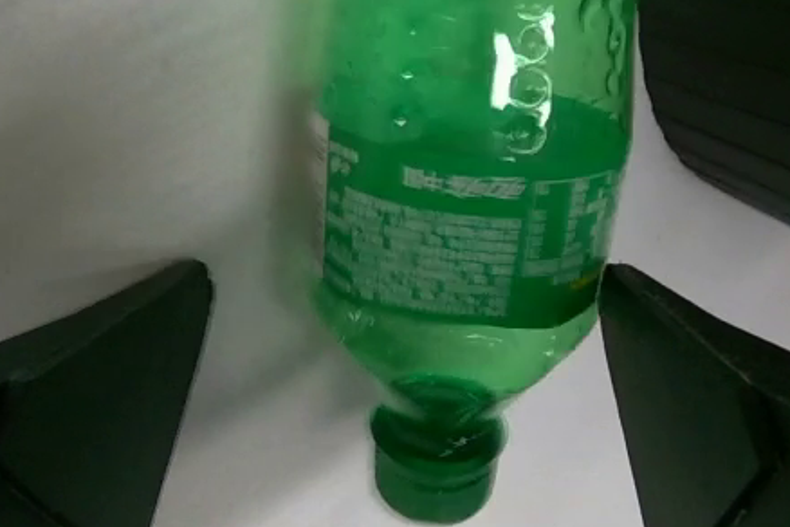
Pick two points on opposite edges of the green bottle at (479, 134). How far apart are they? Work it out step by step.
Physical size ≈ 5.7 cm
Endpoints: (312, 123), (629, 145)
Size in pixels = √((629 − 312)² + (145 − 123)²) = 318 px
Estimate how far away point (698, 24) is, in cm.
18.7
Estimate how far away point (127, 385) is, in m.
0.11
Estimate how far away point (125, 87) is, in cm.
12.6
